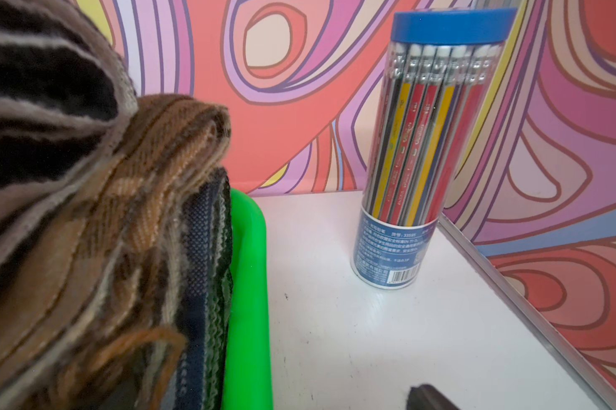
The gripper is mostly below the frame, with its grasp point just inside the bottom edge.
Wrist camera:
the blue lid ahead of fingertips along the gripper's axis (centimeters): 13.2
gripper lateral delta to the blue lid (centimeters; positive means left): -9.8
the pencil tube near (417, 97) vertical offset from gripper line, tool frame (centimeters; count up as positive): 8.4
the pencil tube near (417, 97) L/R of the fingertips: right
